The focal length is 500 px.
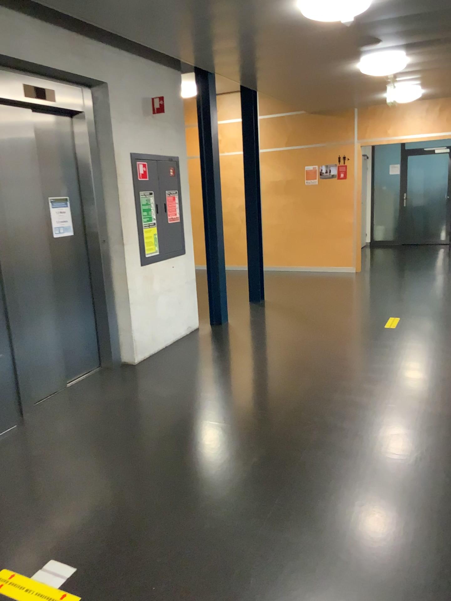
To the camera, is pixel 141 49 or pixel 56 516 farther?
pixel 141 49

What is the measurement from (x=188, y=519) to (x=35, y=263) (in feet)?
7.09

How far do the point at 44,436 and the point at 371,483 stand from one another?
193 centimetres

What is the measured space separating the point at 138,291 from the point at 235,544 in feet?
8.93

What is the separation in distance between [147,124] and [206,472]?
10.2 ft

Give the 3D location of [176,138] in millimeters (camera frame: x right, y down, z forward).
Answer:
(-478, -1538, 4934)

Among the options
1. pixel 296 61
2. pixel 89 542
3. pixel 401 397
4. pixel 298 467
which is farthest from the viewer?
pixel 296 61

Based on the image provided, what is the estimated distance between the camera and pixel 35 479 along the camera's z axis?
2621 mm

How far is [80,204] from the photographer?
402 centimetres

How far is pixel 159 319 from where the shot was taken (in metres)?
4.77

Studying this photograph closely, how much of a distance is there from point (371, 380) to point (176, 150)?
113 inches

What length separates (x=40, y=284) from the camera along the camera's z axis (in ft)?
11.9

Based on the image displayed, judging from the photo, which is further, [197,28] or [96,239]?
[96,239]

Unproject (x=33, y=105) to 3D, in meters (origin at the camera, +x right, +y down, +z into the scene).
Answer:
(-1.32, -1.30, 3.45)

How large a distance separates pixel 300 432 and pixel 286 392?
1.98 ft

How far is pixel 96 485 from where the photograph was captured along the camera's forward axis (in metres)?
2.53

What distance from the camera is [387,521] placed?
84.8 inches

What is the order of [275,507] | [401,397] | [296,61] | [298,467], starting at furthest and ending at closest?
[296,61], [401,397], [298,467], [275,507]

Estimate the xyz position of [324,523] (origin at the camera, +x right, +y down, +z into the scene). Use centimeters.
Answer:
(43, 100, 216)

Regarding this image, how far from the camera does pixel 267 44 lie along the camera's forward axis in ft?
12.9

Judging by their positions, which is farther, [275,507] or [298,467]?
[298,467]

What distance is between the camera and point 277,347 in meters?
4.53

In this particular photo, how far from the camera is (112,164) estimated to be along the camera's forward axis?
405 centimetres
